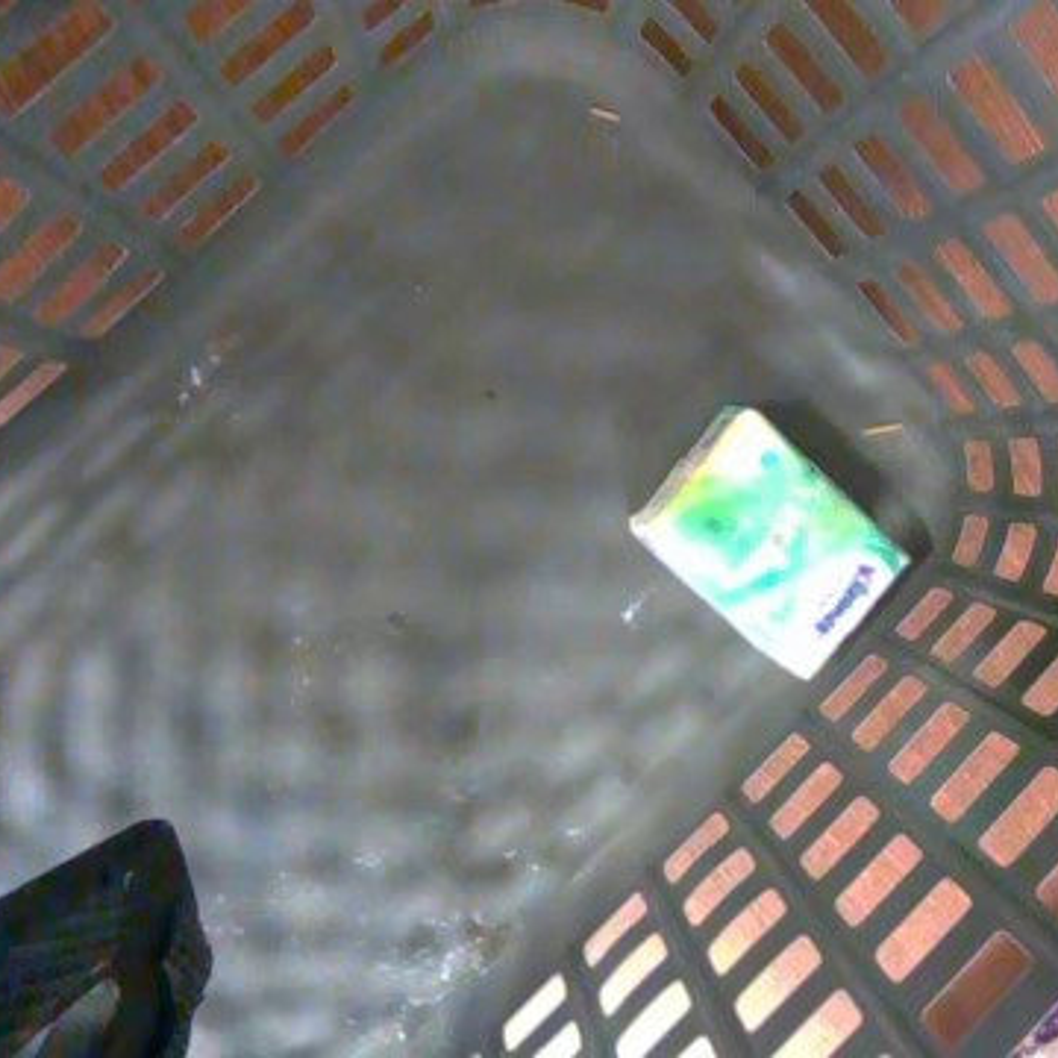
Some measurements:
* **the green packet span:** 0.07 metres
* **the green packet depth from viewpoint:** 0.29 metres
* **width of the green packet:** 0.05 metres
